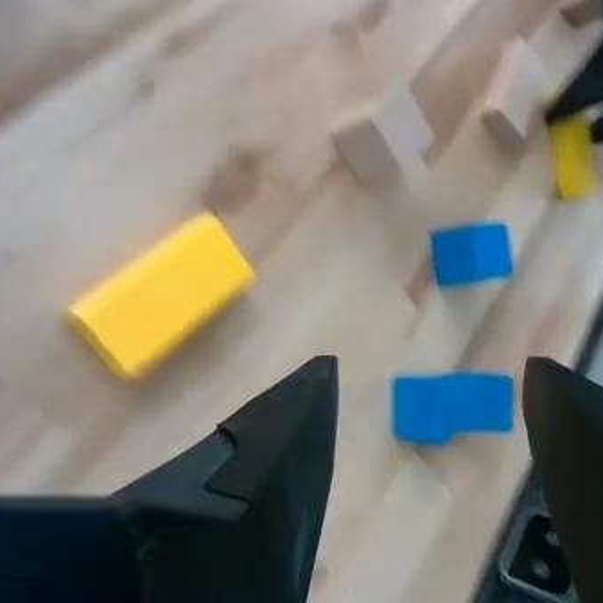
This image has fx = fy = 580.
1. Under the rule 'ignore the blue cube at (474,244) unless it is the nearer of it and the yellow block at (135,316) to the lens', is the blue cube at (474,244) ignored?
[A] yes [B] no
[A] yes
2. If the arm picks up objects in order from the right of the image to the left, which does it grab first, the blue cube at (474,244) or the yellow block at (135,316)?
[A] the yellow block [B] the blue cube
[B] the blue cube
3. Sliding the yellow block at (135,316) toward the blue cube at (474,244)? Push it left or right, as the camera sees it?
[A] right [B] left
[A] right
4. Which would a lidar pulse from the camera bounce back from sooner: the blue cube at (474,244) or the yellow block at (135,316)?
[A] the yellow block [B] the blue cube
[A] the yellow block
